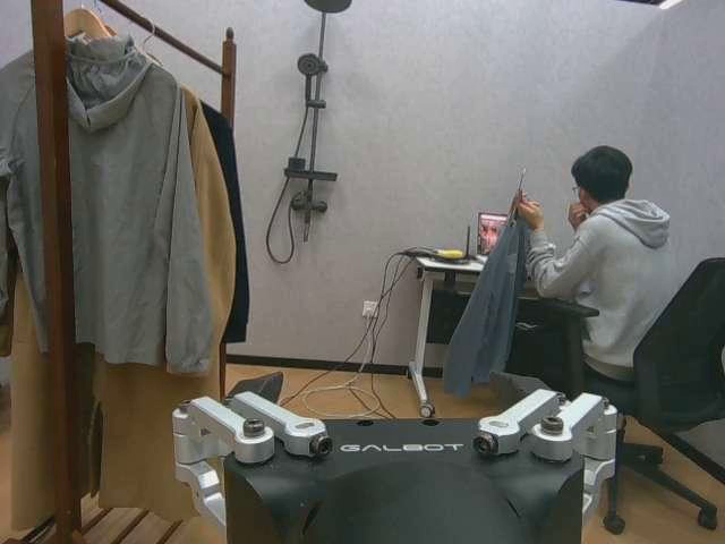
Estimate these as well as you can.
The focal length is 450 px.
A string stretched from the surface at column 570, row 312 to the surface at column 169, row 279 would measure 1.29 m.
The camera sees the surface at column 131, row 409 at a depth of 1.05 m.
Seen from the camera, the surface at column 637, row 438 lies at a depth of 2.13 m.
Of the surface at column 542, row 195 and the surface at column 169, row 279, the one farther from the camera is the surface at column 542, row 195.
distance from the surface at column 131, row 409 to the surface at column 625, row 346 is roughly 1.53 m
